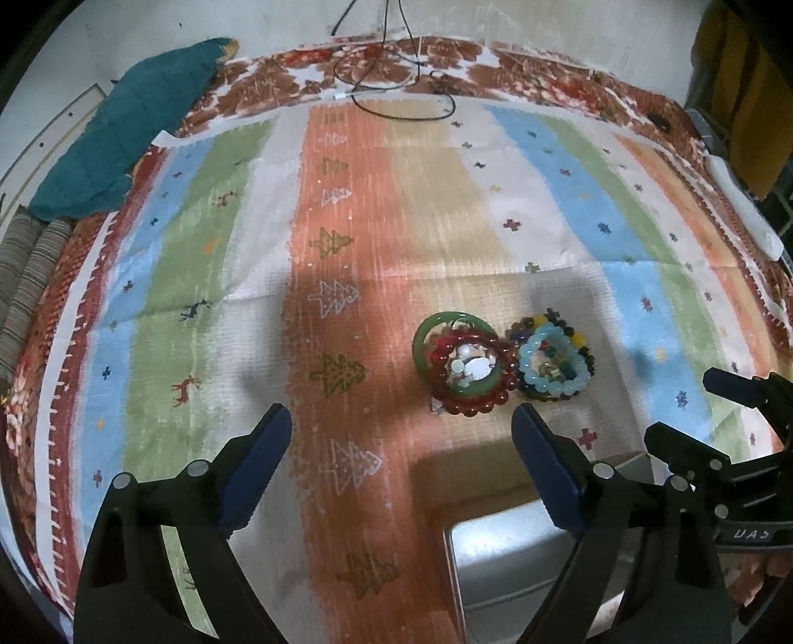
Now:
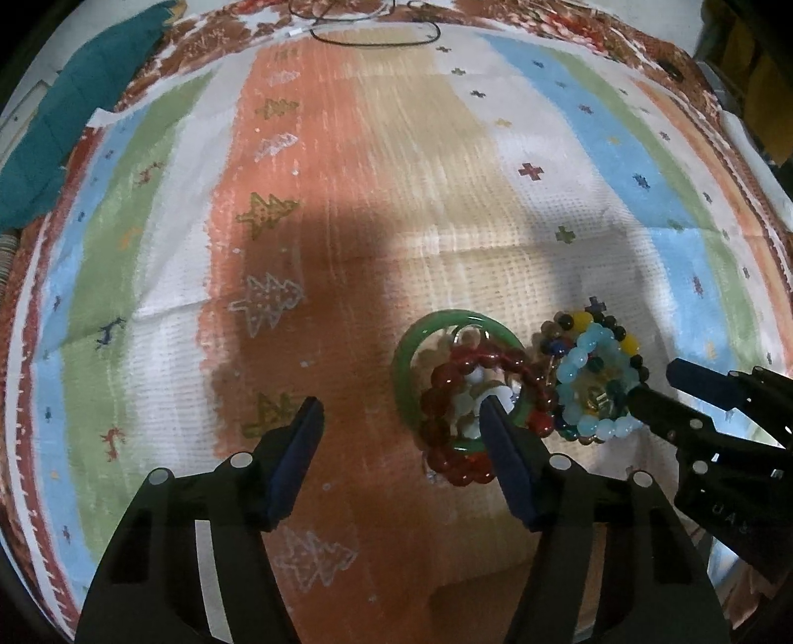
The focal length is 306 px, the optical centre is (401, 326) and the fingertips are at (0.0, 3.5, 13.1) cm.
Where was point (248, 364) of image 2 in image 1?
[317, 335]
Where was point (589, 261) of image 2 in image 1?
[549, 284]
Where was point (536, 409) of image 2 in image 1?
[505, 373]
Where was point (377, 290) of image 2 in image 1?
[405, 296]
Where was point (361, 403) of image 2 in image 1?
[391, 362]
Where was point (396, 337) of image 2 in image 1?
[416, 325]
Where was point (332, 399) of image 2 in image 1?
[372, 358]
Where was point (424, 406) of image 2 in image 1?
[432, 367]
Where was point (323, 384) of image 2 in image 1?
[368, 349]
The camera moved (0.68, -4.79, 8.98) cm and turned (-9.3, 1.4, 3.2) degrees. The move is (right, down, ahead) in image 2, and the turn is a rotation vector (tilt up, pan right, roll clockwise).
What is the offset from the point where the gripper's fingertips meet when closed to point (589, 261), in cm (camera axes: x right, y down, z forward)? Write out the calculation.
In image 1: (549, 284)
Lens distortion: too large to triangulate
Estimated depth ≈ 17.1 cm
Right of the camera ≈ 12.4 cm
Down from the camera ≈ -4.3 cm
Offset = (right, down, depth) − fingertips = (12.4, -4.3, 17.1) − (0.0, 3.5, 13.1) = (12.4, -7.8, 4.0) cm
Would the fingertips close on that exact spot? no
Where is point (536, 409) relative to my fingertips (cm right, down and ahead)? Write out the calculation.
In image 1: (505, 373)
Lens distortion: significant, but it mostly cancels in the depth
With the camera's turn undone = (505, 373) rotated by (9.3, -1.4, -3.2) degrees = (497, 317)
Shift in y = 317 − 409 = -92 px
Pixels from centre = 317 − 326 = -9 px
Depth = (focal length × move down − pixels from centre × move ahead) ÷ shift = (306 × (-4.79) − (-9) × 8.98) ÷ (-92) = (-1465.74 − (-80.82)) ÷ (-92) = -1384.92 ÷ (-92) = 15.1 cm
Right of the camera ≈ 7.3 cm
Down from the camera ≈ 4.5 cm
Offset = (right, down, depth) − fingertips = (7.3, 4.5, 15.1) − (0.0, 3.5, 13.1) = (7.3, 1.0, 2.0) cm
Would the fingertips close on that exact spot? no
